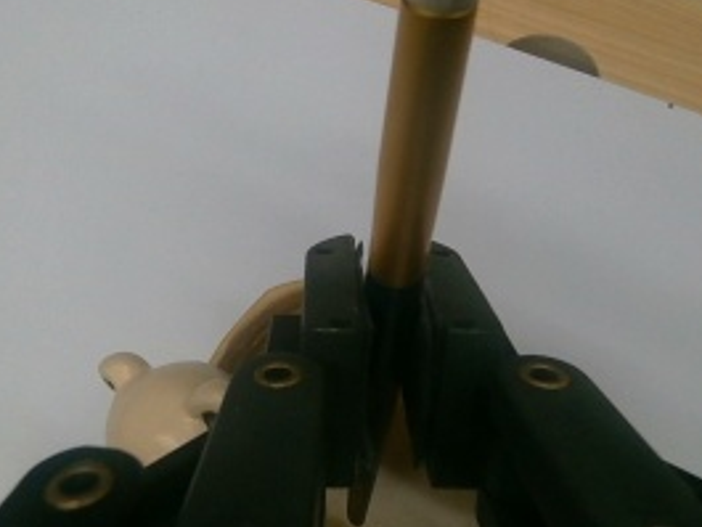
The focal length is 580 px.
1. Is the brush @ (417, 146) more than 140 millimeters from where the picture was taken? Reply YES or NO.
NO
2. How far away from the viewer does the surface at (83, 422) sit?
187 millimeters
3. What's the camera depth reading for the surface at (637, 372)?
195 millimeters
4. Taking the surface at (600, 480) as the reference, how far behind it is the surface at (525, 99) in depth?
189 millimeters
